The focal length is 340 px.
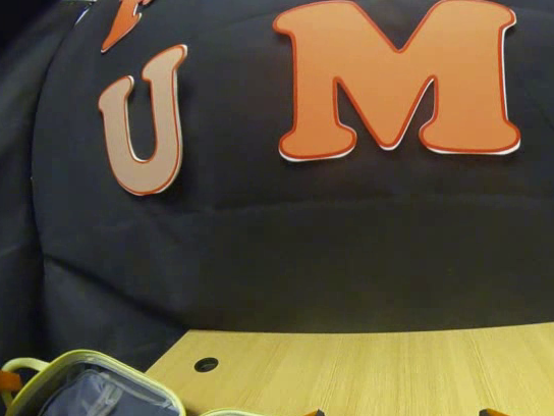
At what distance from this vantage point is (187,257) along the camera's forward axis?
61.0 centimetres

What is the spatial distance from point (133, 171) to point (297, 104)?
1.119 feet

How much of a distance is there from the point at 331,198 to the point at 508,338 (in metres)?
0.426

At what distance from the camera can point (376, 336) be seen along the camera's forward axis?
0.542 m

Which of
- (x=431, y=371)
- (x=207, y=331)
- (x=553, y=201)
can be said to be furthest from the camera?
(x=207, y=331)

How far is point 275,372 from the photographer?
1.647 feet

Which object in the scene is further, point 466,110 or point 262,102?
point 262,102

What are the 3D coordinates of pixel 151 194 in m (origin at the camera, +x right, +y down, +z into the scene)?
(-0.244, -0.041, 0.591)

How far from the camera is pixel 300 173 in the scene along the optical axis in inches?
18.92

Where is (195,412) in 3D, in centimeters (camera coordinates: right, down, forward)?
(-17.1, 35.2, 43.2)

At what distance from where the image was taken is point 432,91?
0.375 metres

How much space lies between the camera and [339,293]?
0.539 metres

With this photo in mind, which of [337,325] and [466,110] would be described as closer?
[466,110]

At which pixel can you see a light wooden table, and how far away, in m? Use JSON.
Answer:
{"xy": [413, 388], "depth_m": 0.378}

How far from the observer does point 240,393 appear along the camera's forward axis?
46.4 cm

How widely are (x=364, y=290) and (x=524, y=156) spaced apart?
358mm

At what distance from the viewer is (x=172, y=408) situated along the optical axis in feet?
1.220

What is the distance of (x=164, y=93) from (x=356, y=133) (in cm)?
34.4
